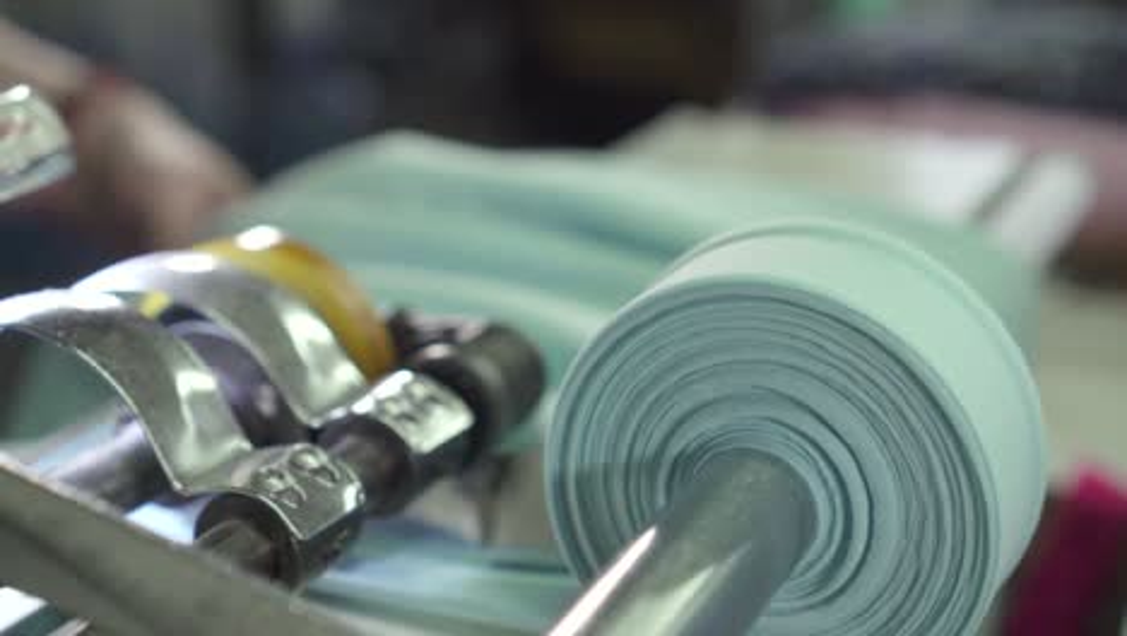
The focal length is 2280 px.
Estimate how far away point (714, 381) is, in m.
0.588
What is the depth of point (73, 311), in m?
0.572
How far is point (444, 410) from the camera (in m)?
0.640
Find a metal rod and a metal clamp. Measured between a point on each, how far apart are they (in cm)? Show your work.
Metal rod: at (116, 470), depth ≈ 59.3 cm
Metal clamp: at (251, 324), depth ≈ 61.7 cm
Offset in the image plane ≈ 5.0 cm
Depth offset = 61.7 - 59.3 = 2.4 cm
Total distance = √(offset in the image plane² + depth offset²) = √(5.0² + 2.4²) = 5.5 cm
